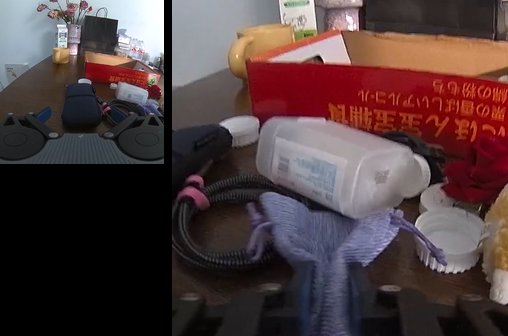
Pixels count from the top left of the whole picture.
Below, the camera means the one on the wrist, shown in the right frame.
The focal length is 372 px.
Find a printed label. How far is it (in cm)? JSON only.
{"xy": [337, 169], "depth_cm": 20.7}
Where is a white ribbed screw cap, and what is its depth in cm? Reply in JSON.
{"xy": [447, 241], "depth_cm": 18.7}
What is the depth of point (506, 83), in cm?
24.3
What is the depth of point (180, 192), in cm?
25.5
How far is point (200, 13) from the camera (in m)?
1.009
